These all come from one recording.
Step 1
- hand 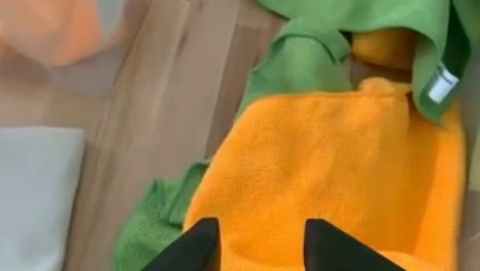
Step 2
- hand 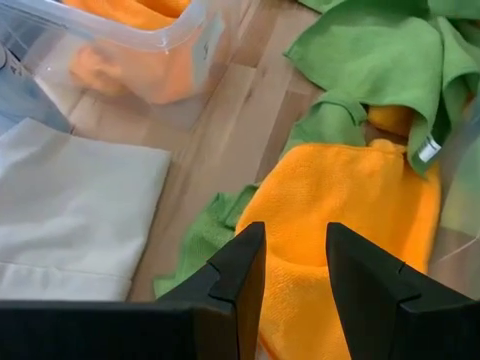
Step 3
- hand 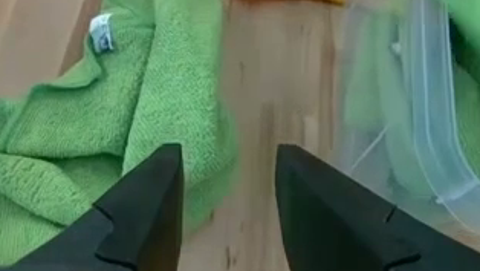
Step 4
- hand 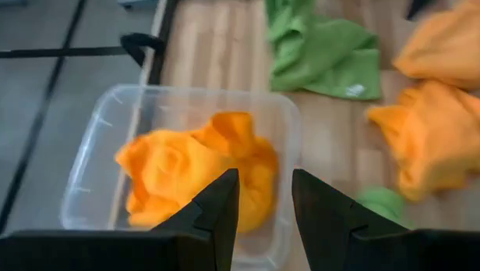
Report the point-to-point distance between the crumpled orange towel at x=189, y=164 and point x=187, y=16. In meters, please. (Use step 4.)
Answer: 0.41 m
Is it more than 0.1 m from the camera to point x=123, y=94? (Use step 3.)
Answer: Yes
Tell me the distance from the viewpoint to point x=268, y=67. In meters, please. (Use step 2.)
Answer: 0.41 m
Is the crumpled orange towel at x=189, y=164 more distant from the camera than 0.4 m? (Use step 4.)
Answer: No
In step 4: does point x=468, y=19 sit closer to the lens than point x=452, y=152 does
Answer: No
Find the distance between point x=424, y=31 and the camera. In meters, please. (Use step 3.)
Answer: 0.20 m
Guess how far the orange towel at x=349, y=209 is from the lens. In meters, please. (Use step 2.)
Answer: 0.28 m
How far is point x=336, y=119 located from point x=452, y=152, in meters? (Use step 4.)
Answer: 0.16 m
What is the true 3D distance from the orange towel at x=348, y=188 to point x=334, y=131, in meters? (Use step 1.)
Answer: 0.04 m
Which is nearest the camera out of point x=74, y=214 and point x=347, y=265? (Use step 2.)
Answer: Point x=347, y=265
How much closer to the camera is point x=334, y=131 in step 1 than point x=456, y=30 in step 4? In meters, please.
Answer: 0.11 m
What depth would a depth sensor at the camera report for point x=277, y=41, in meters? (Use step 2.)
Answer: 0.43 m
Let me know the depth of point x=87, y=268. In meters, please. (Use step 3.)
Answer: 0.06 m
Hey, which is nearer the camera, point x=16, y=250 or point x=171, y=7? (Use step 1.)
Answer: Point x=16, y=250
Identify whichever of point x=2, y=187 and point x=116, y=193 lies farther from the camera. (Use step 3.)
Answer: Point x=2, y=187
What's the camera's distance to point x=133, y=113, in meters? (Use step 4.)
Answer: 0.36 m
